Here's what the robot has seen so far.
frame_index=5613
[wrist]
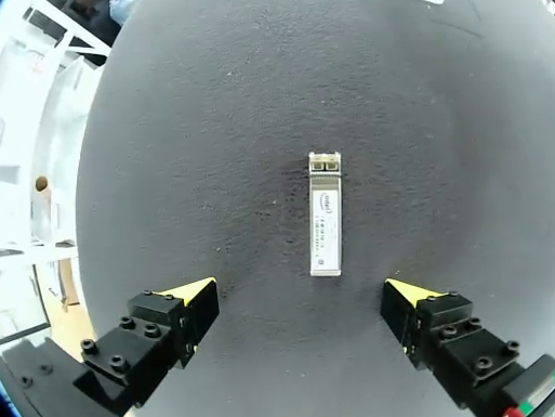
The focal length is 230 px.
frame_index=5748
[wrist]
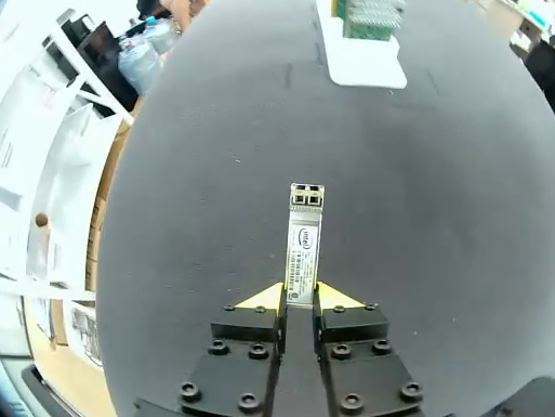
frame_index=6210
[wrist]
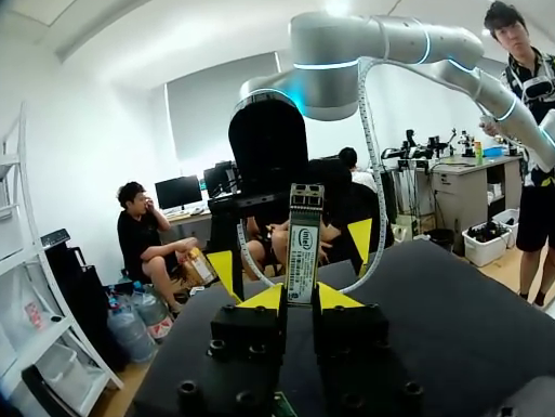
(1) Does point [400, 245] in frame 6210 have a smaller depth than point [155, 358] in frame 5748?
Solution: no
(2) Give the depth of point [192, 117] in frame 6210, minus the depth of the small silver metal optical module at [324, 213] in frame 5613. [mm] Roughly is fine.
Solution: 2672 mm
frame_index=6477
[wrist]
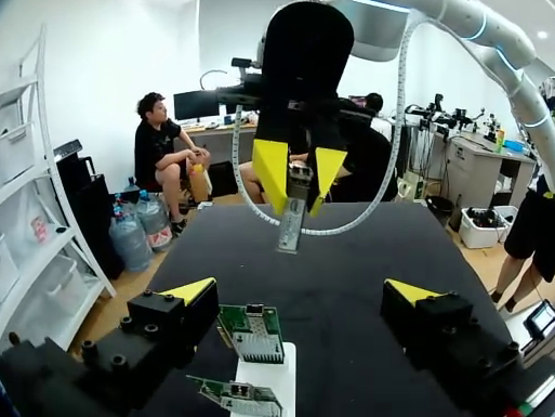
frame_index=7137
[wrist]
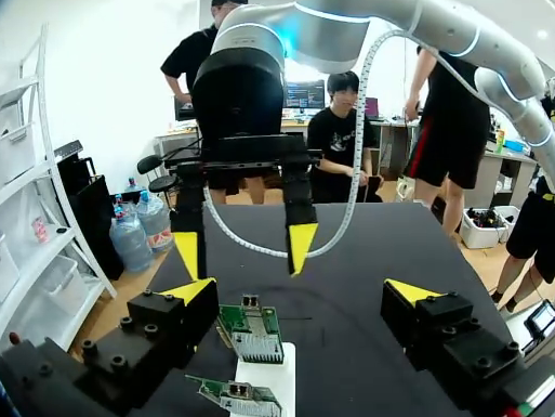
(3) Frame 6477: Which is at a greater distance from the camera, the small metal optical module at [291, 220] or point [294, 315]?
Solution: point [294, 315]
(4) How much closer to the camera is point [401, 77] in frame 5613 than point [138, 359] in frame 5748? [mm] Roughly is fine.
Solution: 40 mm
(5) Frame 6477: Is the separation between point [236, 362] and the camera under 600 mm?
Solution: yes
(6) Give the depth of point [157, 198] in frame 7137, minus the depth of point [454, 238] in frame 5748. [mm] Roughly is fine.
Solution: 1494 mm
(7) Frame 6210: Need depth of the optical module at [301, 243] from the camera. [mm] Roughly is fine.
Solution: ~98 mm
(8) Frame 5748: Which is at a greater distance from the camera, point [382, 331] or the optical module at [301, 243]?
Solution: the optical module at [301, 243]
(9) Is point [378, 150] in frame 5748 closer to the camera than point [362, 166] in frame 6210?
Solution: yes
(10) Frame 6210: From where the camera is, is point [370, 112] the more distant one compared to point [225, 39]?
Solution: yes
